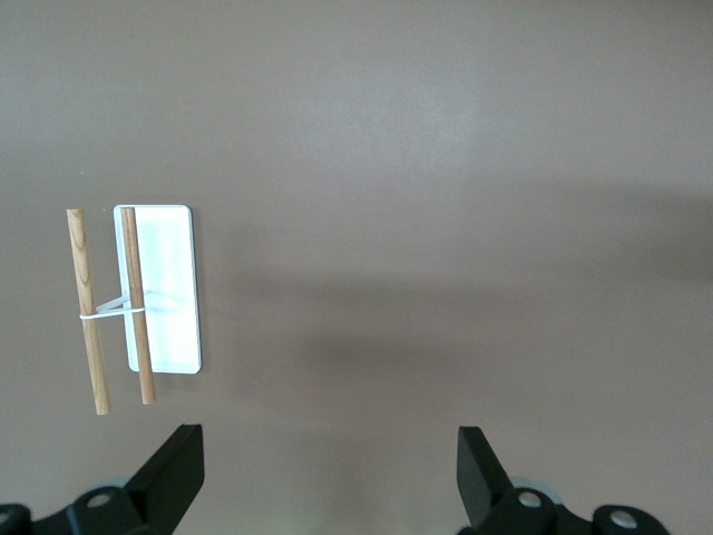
What's the depth to the surface at <129, 20>? [cm] Digits only.
Answer:
53.5
How far is the surface at <445, 472> from where the picture was taken? [cm] Digits only.
Answer:
62.6
camera to the surface at <181, 232> distance pls
[cm] Digits only.
Answer:
58.0
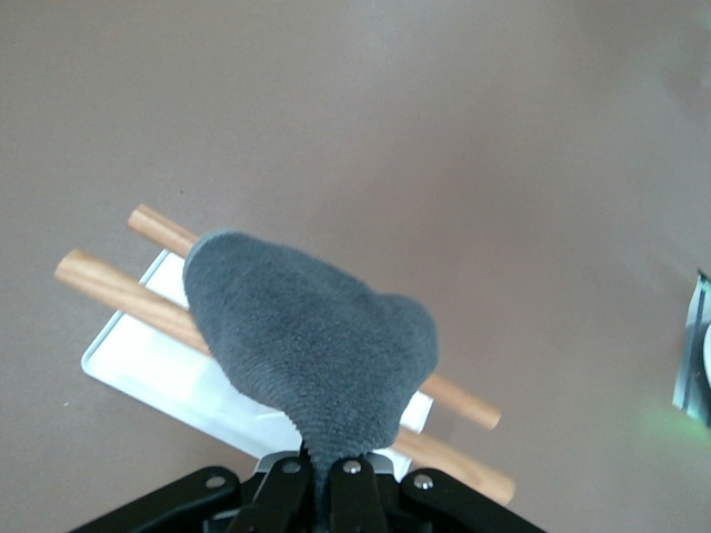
What's the depth to the surface at <471, 127>? [cm] Digits only.
Answer:
47.3
How far is the surface at <490, 44> from where the picture was taken? [cm] Digits only.
Answer:
53.0
camera to the surface at <83, 69> distance pls
[cm] Digits only.
Answer:
33.6
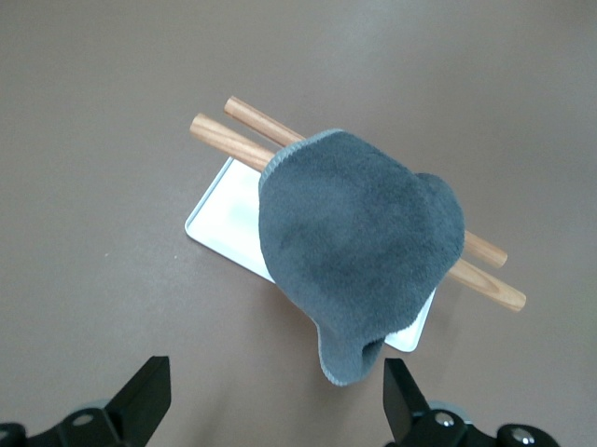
What's the depth to the surface at <569, 331>? [cm] Digits only.
Answer:
37.6
How far is the surface at <340, 209> from where the picture was taken? [cm] Digits only.
Answer:
19.4
camera to the surface at <513, 366> distance pls
[cm] Digits only.
Answer:
35.0
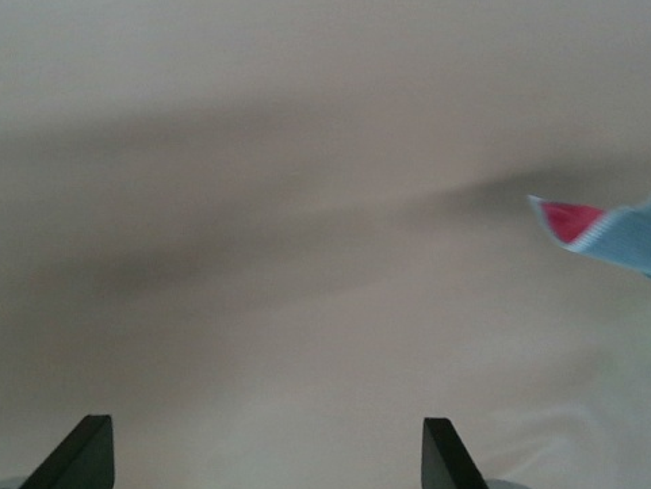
What's the depth to the surface at <133, 26>? [cm] Digits only.
Answer:
37.8
How far is the surface at <539, 272> from where the picture was taken? [cm] Digits only.
Answer:
62.0
camera to the surface at <198, 142> distance pls
[cm] Digits only.
Answer:
42.9
